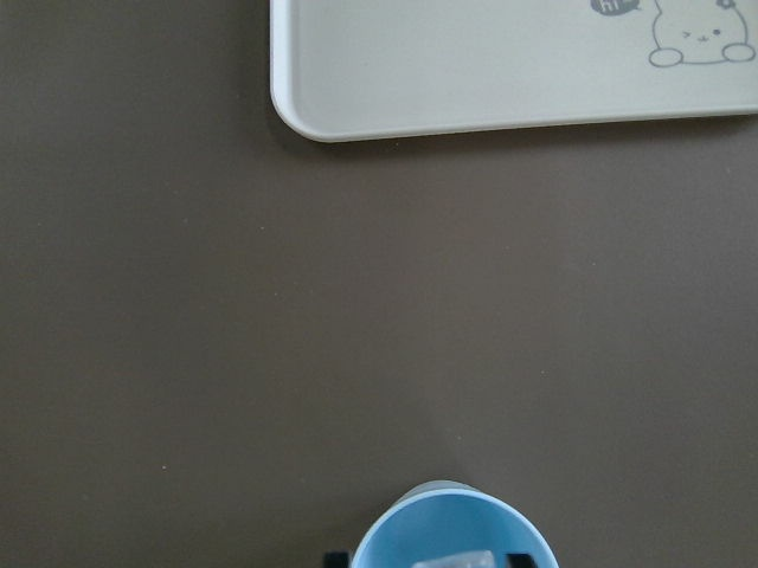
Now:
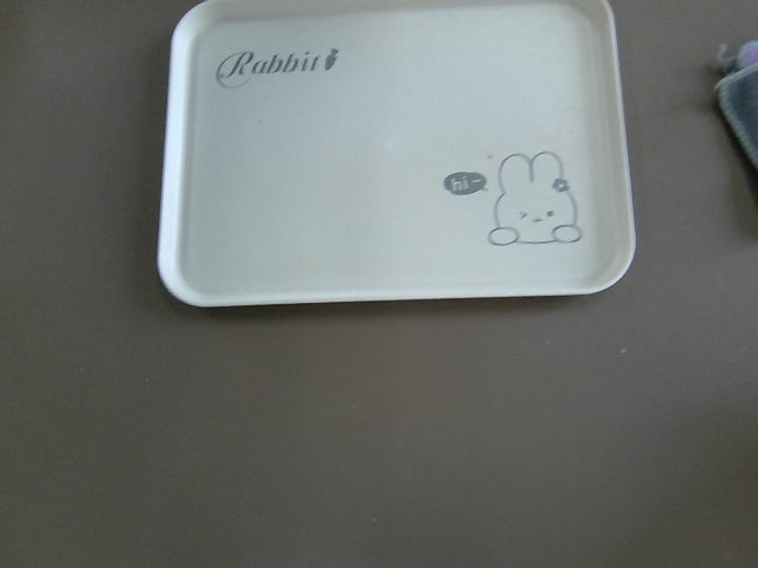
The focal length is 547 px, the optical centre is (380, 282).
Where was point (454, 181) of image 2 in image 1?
[602, 2]
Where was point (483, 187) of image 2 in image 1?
[637, 7]
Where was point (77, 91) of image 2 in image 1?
out of view
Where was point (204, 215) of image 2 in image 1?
[316, 48]
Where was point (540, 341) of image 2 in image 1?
[717, 170]
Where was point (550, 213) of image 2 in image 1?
[716, 32]
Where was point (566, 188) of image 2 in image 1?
[733, 5]
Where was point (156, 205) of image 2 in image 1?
[261, 39]
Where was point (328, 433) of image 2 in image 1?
[475, 279]
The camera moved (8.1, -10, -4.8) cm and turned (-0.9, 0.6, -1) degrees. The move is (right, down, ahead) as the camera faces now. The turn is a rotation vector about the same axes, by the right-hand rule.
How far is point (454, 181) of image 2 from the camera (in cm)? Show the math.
Same point in image 1: (602, 2)
Lens distortion: small
With the camera's turn undone = (602, 2) rotated by (0.9, -0.6, 1) degrees = (602, -4)
Disparity in y = -4 - 181 = -185 px
Pixels from centre = -4 - 282 = -286 px
Depth = (focal length × move down - pixels from centre × move ahead) / disparity = (547 × (-10) - (-286) × (-4.8)) / (-185) = (-5470 - 1372.8) / (-185) = -6842.8 / (-185) = 37.0 cm
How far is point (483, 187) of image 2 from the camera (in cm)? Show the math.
Same point in image 1: (637, 7)
Lens distortion: small
With the camera's turn undone = (637, 7) rotated by (0.9, -0.6, 1) degrees = (637, 2)
Disparity in y = 2 - 187 = -185 px
Pixels from centre = 2 - 282 = -280 px
Depth = (focal length × move down - pixels from centre × move ahead) / disparity = (547 × (-10) - (-280) × (-4.8)) / (-185) = (-5470 - 1344) / (-185) = -6814 / (-185) = 36.8 cm
